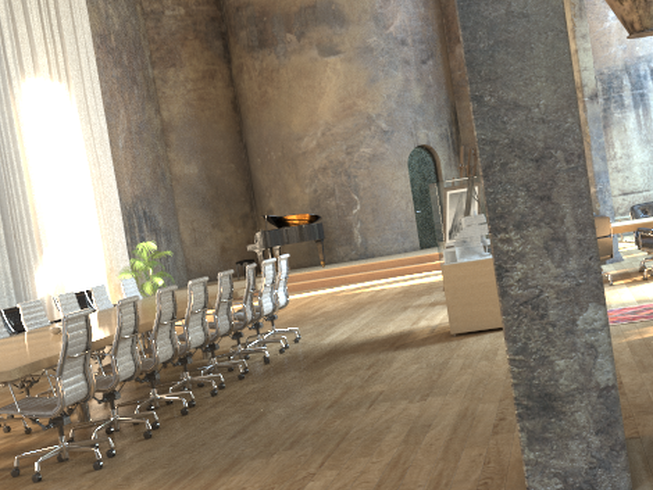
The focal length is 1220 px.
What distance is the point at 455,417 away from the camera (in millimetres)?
7677

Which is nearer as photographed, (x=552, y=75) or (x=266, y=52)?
(x=552, y=75)

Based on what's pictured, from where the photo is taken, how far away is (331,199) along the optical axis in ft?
88.1

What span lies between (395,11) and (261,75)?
3.26 m

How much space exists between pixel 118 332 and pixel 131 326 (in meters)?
0.33

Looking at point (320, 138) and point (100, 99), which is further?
point (320, 138)

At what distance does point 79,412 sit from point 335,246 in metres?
17.0

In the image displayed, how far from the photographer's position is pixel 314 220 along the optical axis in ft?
85.6

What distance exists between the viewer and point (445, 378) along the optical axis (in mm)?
9415

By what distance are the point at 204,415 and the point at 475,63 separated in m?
4.93

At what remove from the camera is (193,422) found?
9153mm

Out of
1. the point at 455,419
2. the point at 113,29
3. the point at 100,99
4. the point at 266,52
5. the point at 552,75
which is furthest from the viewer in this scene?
the point at 266,52

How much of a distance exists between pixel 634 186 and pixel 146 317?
17187mm

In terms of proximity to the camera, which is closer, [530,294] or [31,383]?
[530,294]

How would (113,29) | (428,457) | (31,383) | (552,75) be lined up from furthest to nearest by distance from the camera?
1. (113,29)
2. (31,383)
3. (428,457)
4. (552,75)

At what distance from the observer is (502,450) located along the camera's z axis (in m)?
6.46

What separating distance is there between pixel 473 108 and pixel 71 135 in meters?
17.5

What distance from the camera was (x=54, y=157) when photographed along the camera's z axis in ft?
68.5

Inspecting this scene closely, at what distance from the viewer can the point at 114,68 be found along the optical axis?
2521 centimetres

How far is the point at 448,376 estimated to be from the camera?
9.46m

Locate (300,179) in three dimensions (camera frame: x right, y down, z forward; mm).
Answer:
(-570, -1433, 27128)

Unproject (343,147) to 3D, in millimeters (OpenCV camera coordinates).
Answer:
(377, -2103, 26727)

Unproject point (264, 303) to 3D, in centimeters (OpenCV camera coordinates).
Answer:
(-67, 64, 1323)
